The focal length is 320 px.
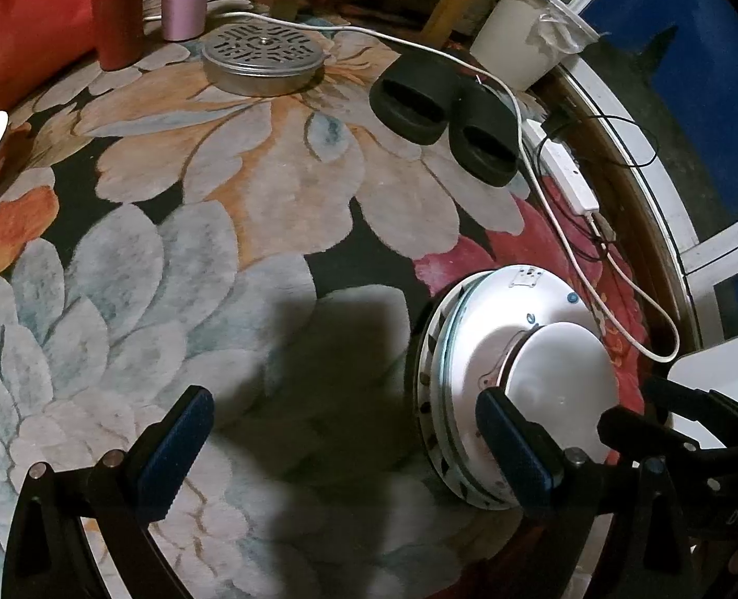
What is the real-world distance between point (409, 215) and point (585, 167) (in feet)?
1.741

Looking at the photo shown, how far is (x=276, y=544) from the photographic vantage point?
157mm

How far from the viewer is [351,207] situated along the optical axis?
0.858ft

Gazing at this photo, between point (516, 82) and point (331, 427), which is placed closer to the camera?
point (331, 427)

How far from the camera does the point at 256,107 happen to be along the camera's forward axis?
26.2 cm

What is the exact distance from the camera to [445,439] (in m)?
0.178

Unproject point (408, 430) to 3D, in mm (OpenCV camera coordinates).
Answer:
(29, 94, 217)

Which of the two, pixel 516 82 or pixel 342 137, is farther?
pixel 516 82

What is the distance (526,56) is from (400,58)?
354 mm

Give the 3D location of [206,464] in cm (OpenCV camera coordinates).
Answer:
(-9.9, 10.2, 16.1)

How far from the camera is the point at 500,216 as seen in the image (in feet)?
1.106

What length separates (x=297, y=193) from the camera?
0.808 feet

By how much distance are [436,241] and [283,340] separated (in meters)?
0.162

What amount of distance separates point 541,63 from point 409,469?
0.732m

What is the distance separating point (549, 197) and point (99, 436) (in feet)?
1.857

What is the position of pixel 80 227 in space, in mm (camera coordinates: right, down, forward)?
(-219, -56, 168)

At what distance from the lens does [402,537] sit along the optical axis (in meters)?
0.186

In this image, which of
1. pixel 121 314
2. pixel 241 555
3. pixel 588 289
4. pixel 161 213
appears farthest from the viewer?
pixel 588 289

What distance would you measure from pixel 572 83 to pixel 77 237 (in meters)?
0.902

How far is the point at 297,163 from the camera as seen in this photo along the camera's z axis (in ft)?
0.842

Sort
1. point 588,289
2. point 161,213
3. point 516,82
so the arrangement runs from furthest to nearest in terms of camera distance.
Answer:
point 516,82
point 588,289
point 161,213

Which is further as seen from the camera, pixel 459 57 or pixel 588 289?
pixel 459 57

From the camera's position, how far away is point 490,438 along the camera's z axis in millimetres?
97
